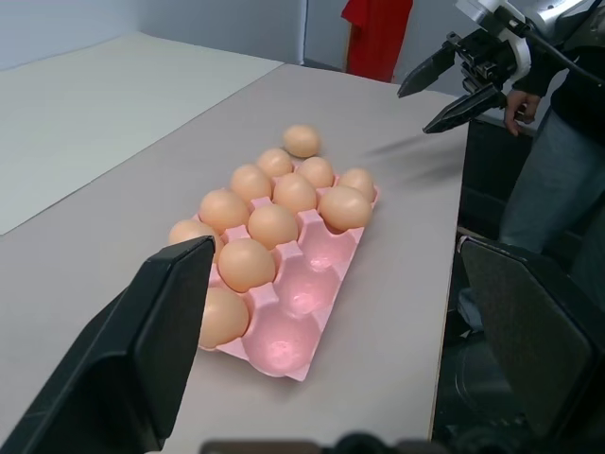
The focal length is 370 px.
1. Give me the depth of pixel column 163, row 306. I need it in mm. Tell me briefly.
The camera is separated from pixel column 163, row 306 by 68 mm.
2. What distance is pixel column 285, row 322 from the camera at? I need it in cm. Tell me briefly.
The z-distance from the camera to pixel column 285, row 322 is 25.6 cm.
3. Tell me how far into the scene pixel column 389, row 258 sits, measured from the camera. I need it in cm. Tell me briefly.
Measured from the camera, pixel column 389, row 258 is 33.6 cm away.
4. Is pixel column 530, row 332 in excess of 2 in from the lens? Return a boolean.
True
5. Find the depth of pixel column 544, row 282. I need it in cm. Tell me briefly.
Seen from the camera, pixel column 544, row 282 lies at a depth of 7.1 cm.
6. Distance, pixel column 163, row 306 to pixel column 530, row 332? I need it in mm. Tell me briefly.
Pixel column 530, row 332 lies at a distance from pixel column 163, row 306 of about 71 mm.
